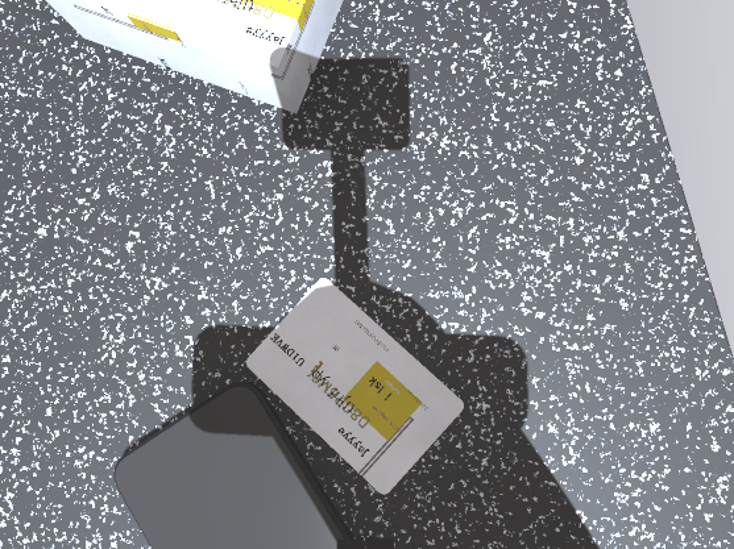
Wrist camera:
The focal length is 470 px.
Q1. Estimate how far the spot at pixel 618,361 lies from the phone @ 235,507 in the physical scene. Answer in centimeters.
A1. 17.7 cm.

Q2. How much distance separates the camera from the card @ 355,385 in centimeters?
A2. 20.8 cm.

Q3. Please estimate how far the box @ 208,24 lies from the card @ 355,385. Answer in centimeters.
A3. 16.0 cm.

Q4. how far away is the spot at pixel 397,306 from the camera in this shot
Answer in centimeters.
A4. 21.3 cm.

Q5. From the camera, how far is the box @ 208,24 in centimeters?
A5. 18.7 cm.

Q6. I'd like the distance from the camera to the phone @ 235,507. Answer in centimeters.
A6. 19.7 cm.

